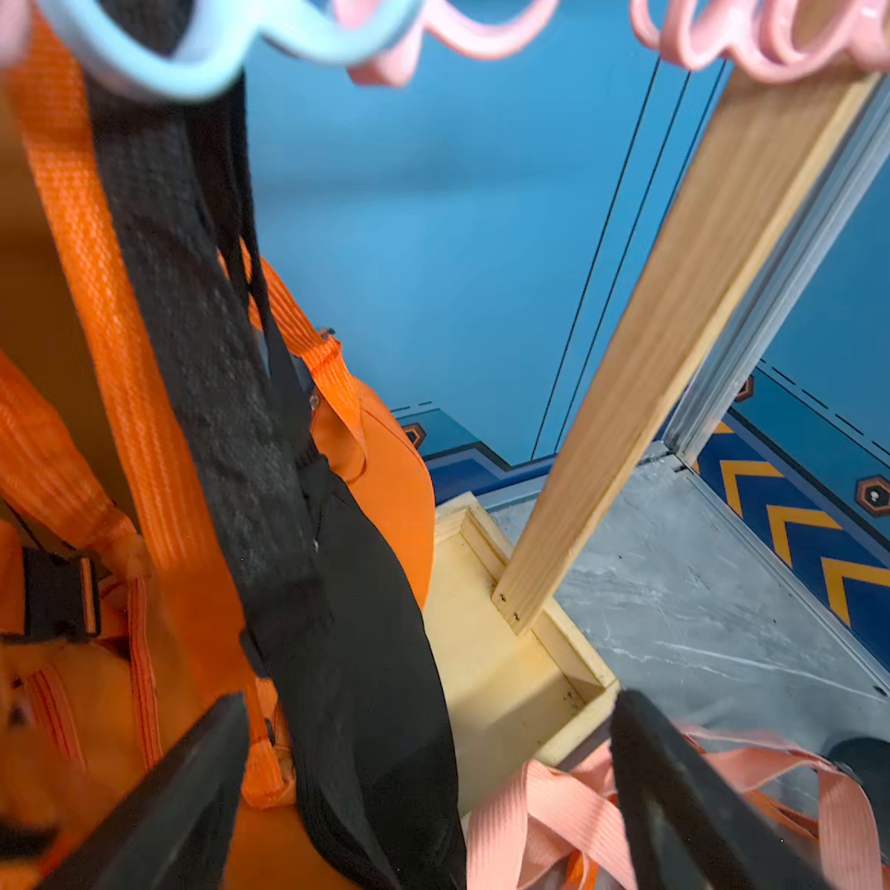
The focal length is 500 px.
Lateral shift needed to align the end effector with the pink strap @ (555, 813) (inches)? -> 3.5 to the right
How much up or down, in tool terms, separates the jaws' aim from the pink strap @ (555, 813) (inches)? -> 12.3 down
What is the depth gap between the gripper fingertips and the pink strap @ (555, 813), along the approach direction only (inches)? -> 5.8
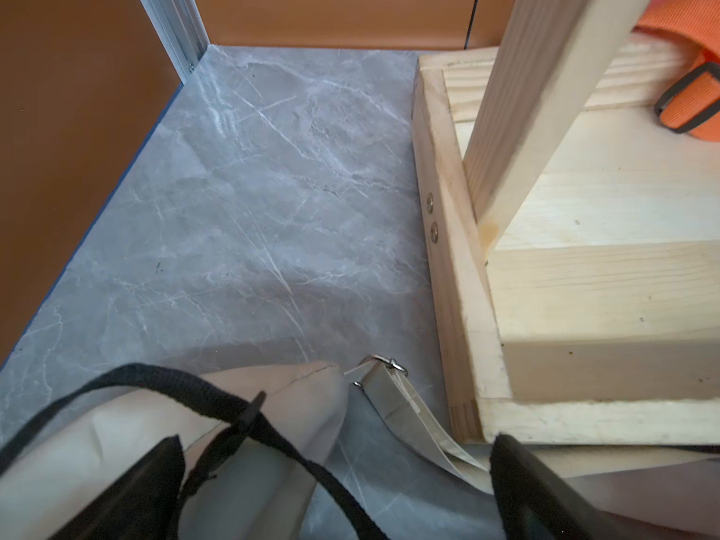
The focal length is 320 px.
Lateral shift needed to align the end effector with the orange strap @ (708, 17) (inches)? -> 9.1 to the right
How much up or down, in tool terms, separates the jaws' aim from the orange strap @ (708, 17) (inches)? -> 5.2 up
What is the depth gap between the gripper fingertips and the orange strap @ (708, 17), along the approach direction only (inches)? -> 7.2
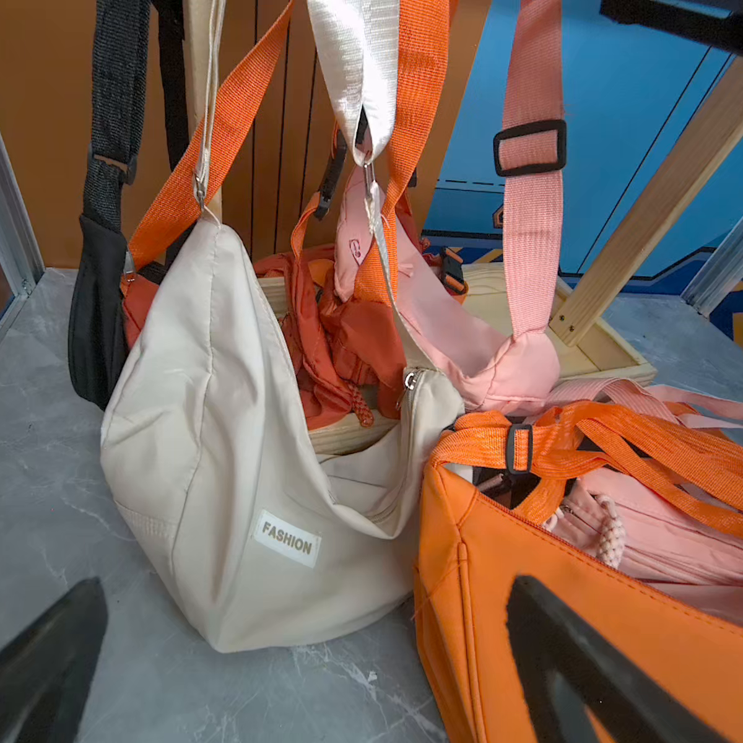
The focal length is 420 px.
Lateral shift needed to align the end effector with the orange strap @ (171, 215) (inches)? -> 3.9 to the left
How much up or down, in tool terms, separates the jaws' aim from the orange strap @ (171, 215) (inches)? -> 1.7 up
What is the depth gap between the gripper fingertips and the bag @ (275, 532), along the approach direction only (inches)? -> 7.2
